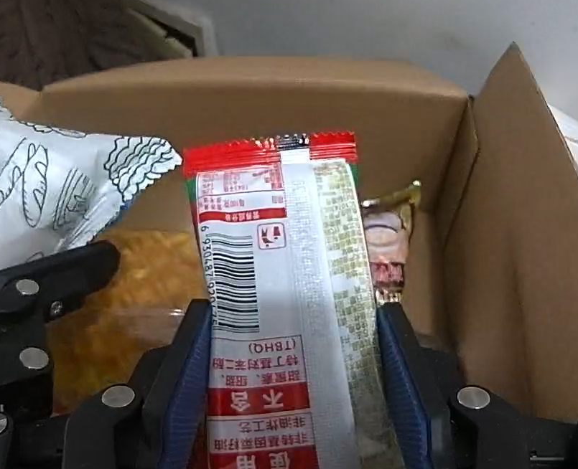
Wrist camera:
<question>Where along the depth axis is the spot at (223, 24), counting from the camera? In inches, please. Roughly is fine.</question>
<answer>It's about 26in away.</answer>
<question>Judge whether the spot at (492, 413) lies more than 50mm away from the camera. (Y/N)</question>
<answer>Y</answer>
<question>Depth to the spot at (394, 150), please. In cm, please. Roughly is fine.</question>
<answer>The depth is 22cm.</answer>
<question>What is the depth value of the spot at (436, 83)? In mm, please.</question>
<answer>206mm, roughly.</answer>
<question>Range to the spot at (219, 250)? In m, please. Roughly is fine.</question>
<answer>That's 0.13m.</answer>
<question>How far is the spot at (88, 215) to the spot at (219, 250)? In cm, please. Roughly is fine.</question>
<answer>I'd say 4cm.</answer>
